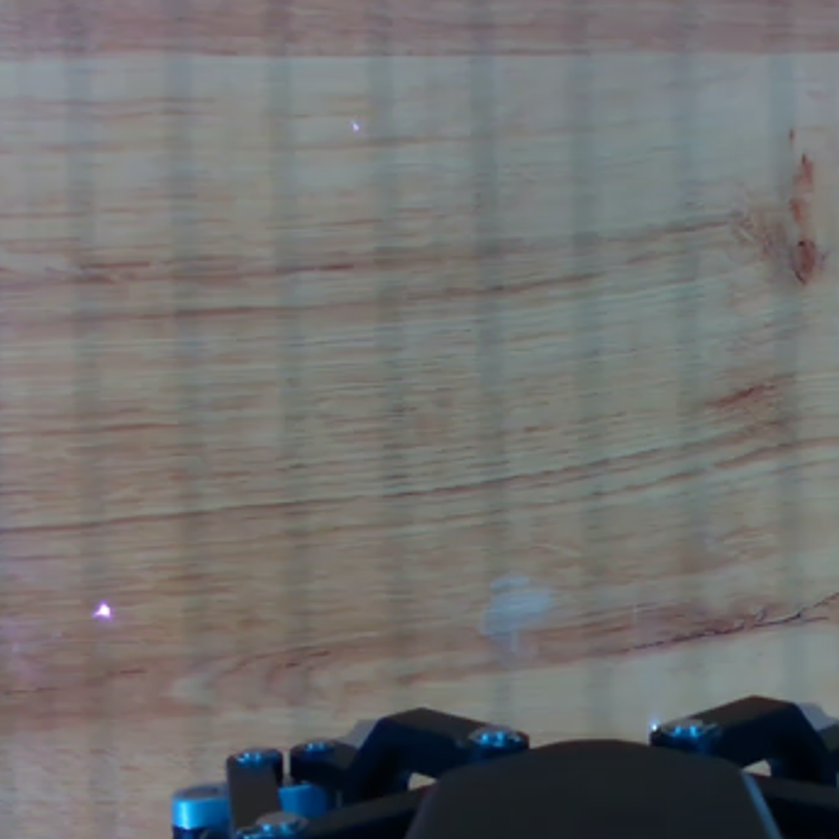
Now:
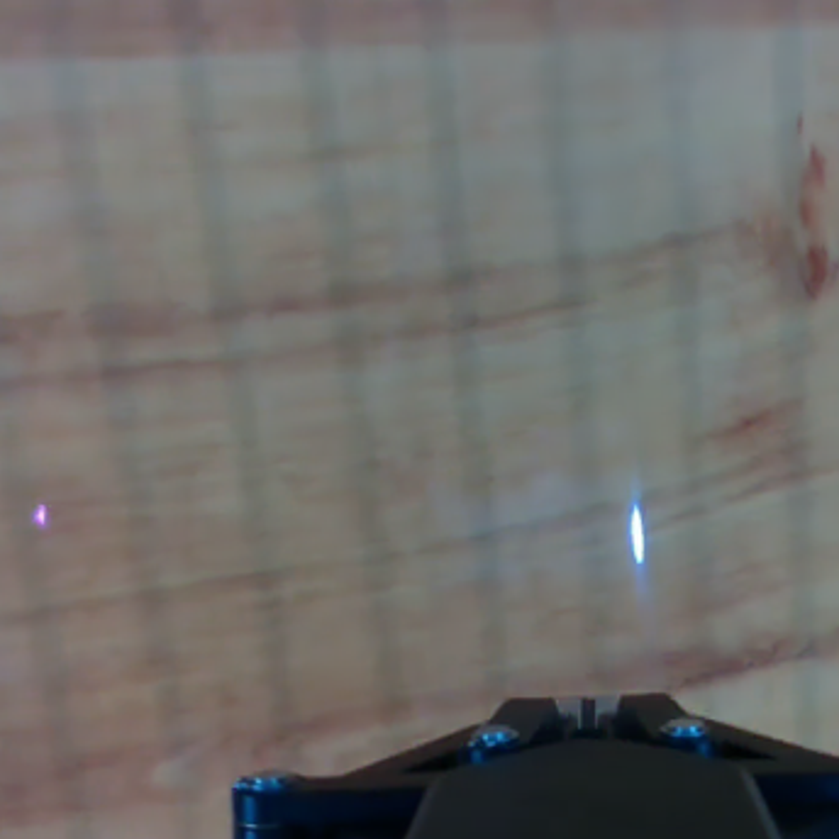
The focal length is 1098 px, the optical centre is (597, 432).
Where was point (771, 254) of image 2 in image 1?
[765, 242]
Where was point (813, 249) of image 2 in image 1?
[803, 242]
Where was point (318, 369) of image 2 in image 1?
[360, 321]
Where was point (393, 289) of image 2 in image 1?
[431, 255]
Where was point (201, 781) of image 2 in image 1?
[216, 699]
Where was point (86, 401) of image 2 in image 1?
[160, 337]
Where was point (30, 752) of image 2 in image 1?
[67, 660]
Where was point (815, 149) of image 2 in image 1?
[806, 156]
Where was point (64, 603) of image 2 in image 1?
[117, 520]
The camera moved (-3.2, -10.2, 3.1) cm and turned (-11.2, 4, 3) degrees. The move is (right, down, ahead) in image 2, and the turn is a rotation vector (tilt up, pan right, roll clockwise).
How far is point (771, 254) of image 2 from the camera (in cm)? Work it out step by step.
Match in image 1: (765, 242)
Lens distortion: small
With the camera's turn undone = (765, 242) rotated by (11.2, -4, -3) degrees = (678, 6)
Disparity in y = 6 − 254 = -248 px
Pixels from centre = 6 − 432 = -426 px
Depth = (focal length × move down − pixels from centre × move ahead) / disparity = (1098 × (-10.2) − (-426) × 3.1) / (-248) = (-11199.6 − (-1320.6)) / (-248) = -9879 / (-248) = 39.8 cm
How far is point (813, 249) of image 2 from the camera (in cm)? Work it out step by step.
Match in image 1: (803, 242)
Lens distortion: small
With the camera's turn undone = (803, 242) rotated by (11.2, -4, -3) degrees = (717, 4)
Disparity in y = 4 − 249 = -245 px
Pixels from centre = 4 − 432 = -428 px
Depth = (focal length × move down − pixels from centre × move ahead) / disparity = (1098 × (-10.2) − (-428) × 3.1) / (-245) = (-11199.6 − (-1326.8)) / (-245) = -9872.8 / (-245) = 40.3 cm
